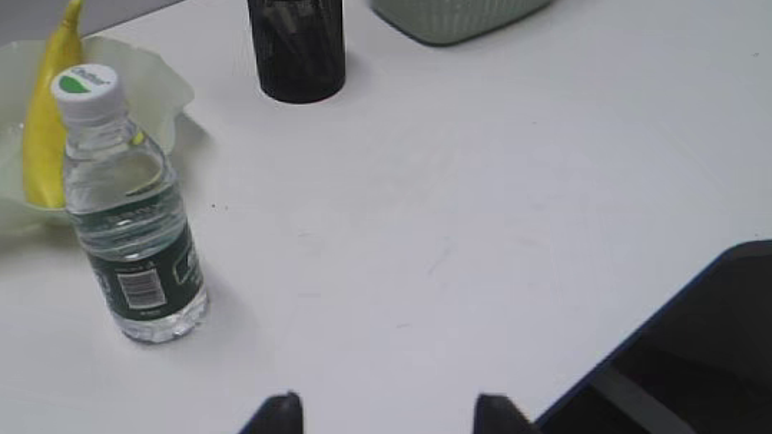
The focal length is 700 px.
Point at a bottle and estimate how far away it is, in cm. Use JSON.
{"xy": [126, 209], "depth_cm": 36.2}
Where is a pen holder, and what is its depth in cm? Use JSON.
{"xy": [298, 25], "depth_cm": 56.7}
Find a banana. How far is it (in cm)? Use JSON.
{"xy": [43, 131], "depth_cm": 51.8}
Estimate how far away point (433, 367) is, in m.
0.422
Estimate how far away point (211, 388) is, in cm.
41.3
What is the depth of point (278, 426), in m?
0.102
